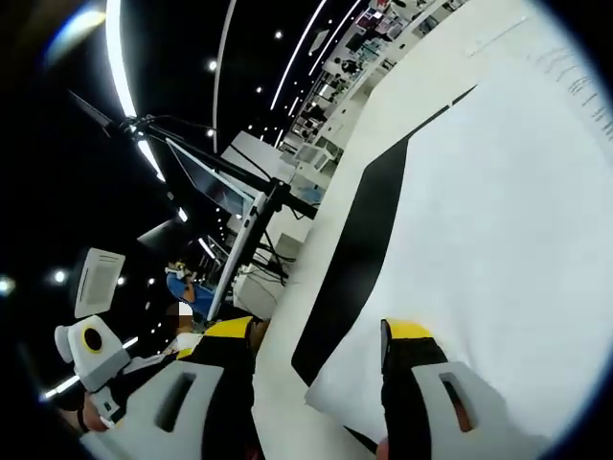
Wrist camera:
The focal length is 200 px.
how far the spot at column 387, row 189 from the spot at column 487, row 246
(in m) -> Around 0.157 meters, point to point.
The spot at column 462, row 320 is how far from the camera in m? -> Estimated at 0.071 meters.
Depth of the spot at column 487, row 246 from the viewer in m? -> I'd estimate 0.076 meters.
Let me know the depth of the spot at column 417, row 95. (in m) -> That's 0.259 meters.
Could you work out the distance between the spot at column 462, row 320 and the spot at column 195, row 172 in m? -> Around 0.511 meters, point to point.
How far does the spot at column 387, row 189 lie from the point of view of this shot in m? -> Around 0.221 meters.
